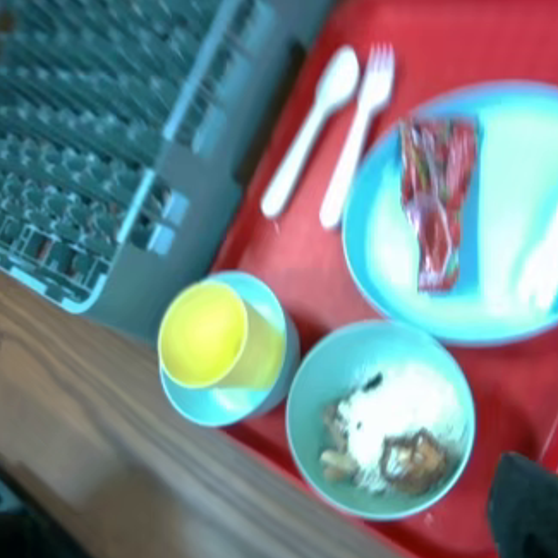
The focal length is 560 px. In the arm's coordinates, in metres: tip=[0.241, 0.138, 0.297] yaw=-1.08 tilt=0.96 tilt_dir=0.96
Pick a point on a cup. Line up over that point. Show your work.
Cup: pixel (220, 344)
Where the gripper would land: (501, 497)
Error right in the picture: about -0.162 m
Error up in the picture: about 0.104 m
Picture right, in the arm's axes = (cos(yaw), sin(yaw)) = (cos(-1.08), sin(-1.08)) = (0.471, -0.882)
Picture up, in the arm's axes = (-sin(yaw), cos(yaw)) = (0.882, 0.471)
Move = error right * picture right + error up * picture up = -0.162 * (0.471, -0.882) + 0.104 * (0.882, 0.471) = (0.015, 0.192) m
Goal = tip + move = (0.241, 0.138) + (0.015, 0.192) = (0.256, 0.330) m
Length of the move = sqrt(0.015^2 + 0.192^2) = 0.193 m
Lined up before moving (within 0.02 m)? 0.193 >= 0.02, so no
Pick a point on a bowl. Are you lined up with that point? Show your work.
Bowl: pixel (369, 349)
Where the gripper would land: (501, 497)
Error right in the picture: about -0.065 m
Error up in the picture: about 0.096 m
Picture right, in the arm's axes = (cos(yaw), sin(yaw)) = (cos(-1.08), sin(-1.08)) = (0.471, -0.882)
Picture up, in the arm's axes = (-sin(yaw), cos(yaw)) = (0.882, 0.471)
Move = error right * picture right + error up * picture up = -0.065 * (0.471, -0.882) + 0.096 * (0.882, 0.471) = (0.054, 0.103) m
Goal = tip + move = (0.241, 0.138) + (0.054, 0.103) = (0.295, 0.241) m
Length of the move = sqrt(0.054^2 + 0.103^2) = 0.116 m
Lined up (within 0.02 m)? 0.116 >= 0.02, so no
